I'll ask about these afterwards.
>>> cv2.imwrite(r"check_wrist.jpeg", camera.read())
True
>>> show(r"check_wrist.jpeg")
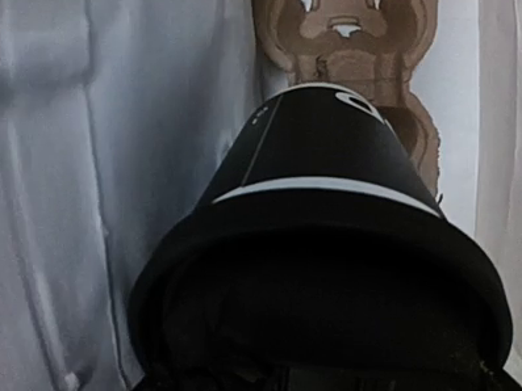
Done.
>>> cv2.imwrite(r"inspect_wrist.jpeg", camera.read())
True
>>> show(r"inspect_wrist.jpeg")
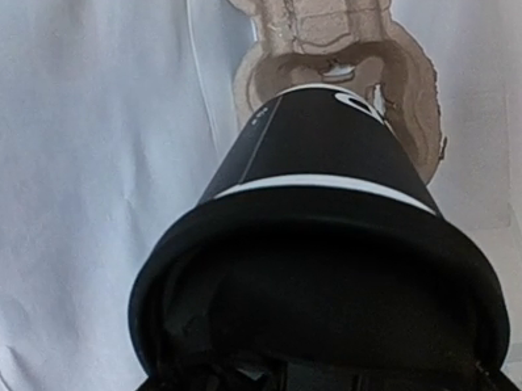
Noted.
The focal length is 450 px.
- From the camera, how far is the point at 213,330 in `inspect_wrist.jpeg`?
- About 2.9 inches.
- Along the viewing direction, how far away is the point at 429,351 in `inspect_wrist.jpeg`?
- About 2.8 inches.
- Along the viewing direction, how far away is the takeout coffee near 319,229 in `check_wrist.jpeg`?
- About 2.9 inches.
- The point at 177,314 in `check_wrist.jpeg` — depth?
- About 3.2 inches.
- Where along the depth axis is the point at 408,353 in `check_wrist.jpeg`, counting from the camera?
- About 2.7 inches.
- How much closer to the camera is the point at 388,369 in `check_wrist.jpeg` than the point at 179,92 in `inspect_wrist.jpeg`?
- 7.6 inches.
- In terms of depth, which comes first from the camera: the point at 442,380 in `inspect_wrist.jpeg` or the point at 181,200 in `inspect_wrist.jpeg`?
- The point at 442,380 in `inspect_wrist.jpeg`.
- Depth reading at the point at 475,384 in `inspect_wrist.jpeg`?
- About 3.2 inches.
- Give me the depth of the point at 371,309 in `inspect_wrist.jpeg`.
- About 2.9 inches.
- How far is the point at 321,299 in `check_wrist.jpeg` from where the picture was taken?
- About 2.9 inches.
